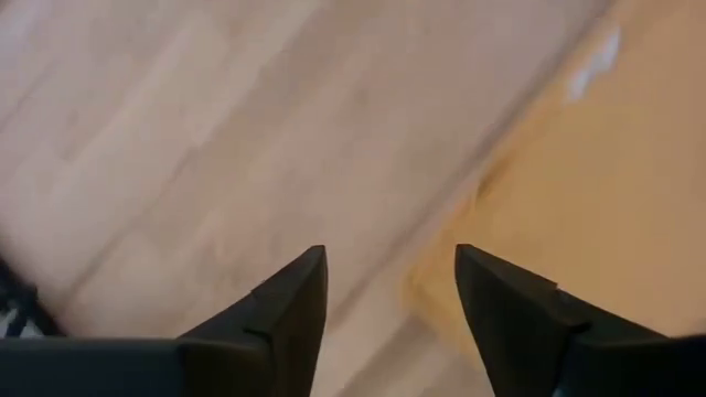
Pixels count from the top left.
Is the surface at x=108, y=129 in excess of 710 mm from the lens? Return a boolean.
false
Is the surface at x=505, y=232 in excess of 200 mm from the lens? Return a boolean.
true
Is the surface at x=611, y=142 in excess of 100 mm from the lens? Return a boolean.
true
